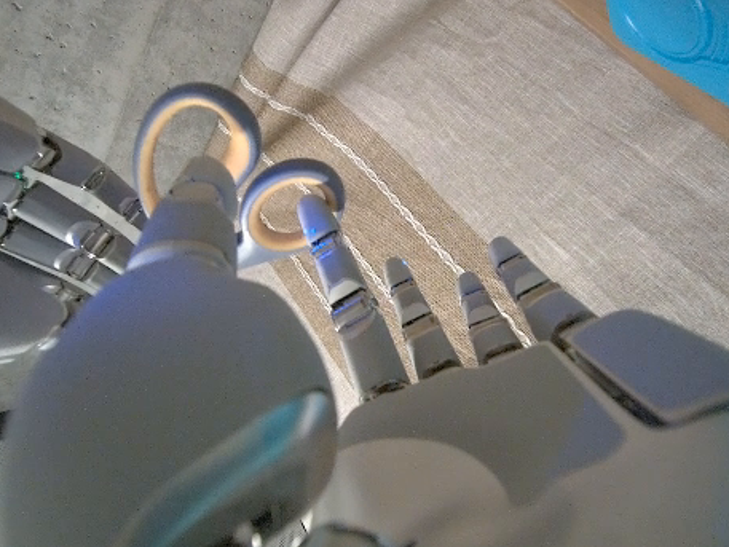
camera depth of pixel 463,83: 49 centimetres
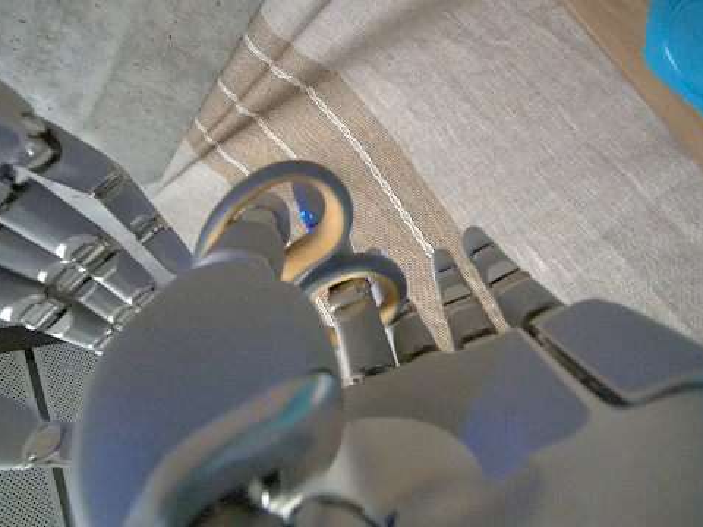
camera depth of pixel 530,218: 41 centimetres
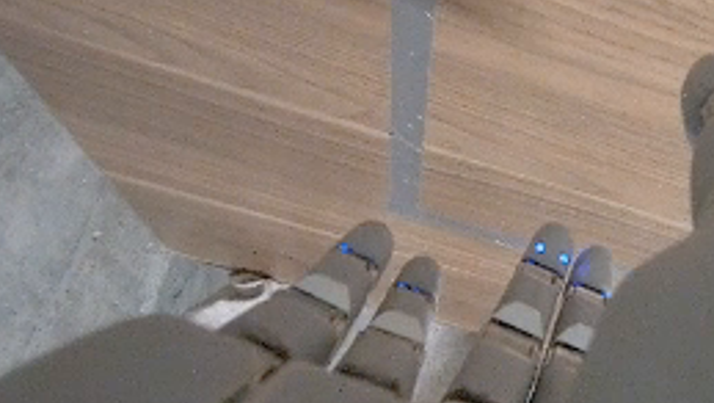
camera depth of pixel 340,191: 44 centimetres
